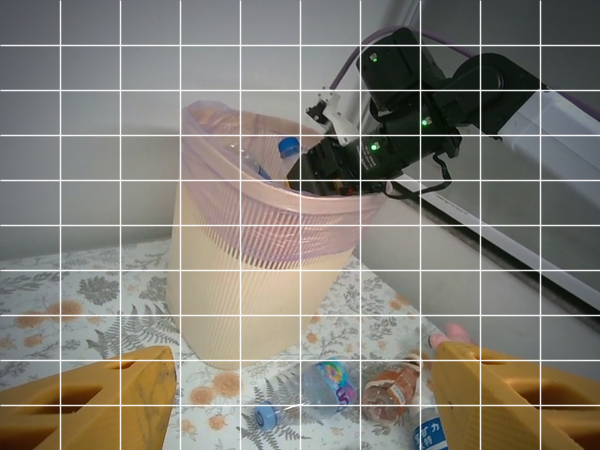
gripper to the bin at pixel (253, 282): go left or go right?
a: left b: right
a
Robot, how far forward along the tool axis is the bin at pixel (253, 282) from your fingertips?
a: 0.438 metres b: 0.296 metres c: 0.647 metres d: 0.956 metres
b
